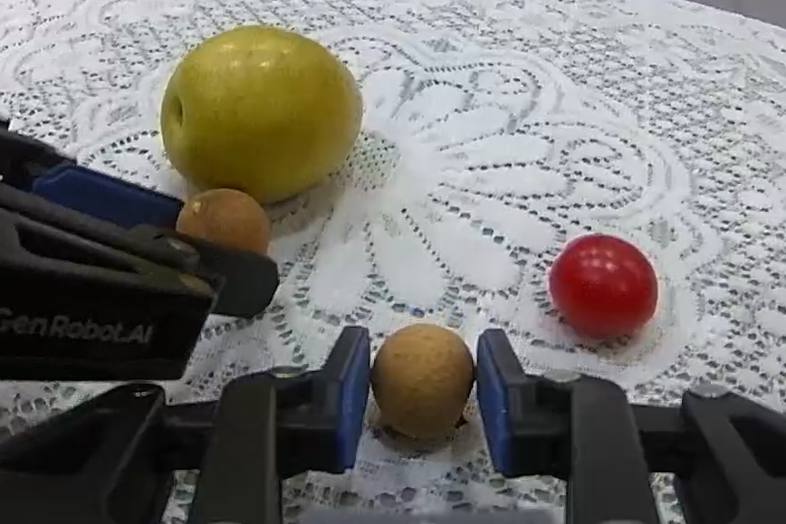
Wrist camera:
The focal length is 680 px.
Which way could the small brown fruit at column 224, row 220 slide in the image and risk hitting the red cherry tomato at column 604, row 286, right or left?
right
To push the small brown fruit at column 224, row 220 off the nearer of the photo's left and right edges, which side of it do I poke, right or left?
right
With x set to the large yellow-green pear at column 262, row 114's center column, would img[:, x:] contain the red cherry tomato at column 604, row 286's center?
yes
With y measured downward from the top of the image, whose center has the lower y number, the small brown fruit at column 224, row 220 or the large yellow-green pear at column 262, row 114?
the large yellow-green pear
